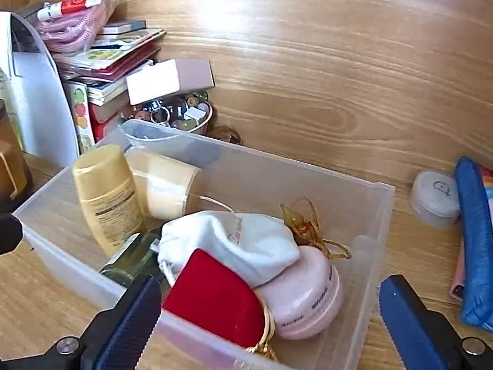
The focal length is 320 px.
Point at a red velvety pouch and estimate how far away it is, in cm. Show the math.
Pixel: (211, 296)
Edges: (178, 276), (267, 328)
Span in the image = √((267 - 178)² + (328 - 276)²) = 103 px
True span ≈ 6.2 cm
Distance = focal length · true span / span in the image = 320 · 6.2 / 103 = 19.3 cm
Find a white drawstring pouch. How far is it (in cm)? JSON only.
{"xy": [254, 246], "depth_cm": 19.8}
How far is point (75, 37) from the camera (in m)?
0.28
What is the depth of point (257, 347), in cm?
17.8
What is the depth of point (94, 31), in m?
0.29
